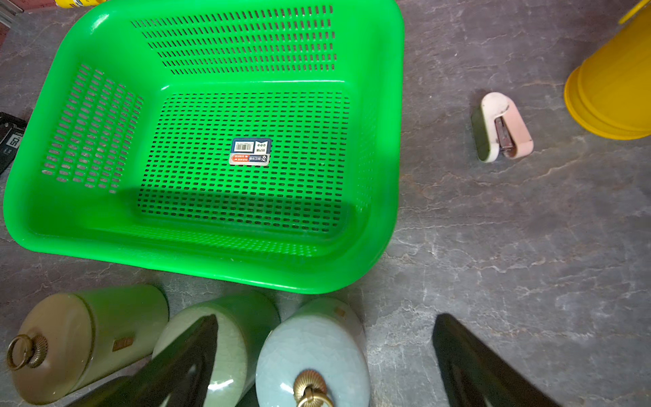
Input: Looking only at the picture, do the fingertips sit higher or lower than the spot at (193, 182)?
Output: Lower.
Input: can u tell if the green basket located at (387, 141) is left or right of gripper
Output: right
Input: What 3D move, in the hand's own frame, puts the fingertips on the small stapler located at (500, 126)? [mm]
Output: 184 right; 46 up; 183 forward
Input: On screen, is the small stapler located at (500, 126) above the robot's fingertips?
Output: Yes.
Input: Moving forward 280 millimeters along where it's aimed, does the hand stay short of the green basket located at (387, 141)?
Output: No.
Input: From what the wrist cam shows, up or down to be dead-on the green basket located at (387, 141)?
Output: up
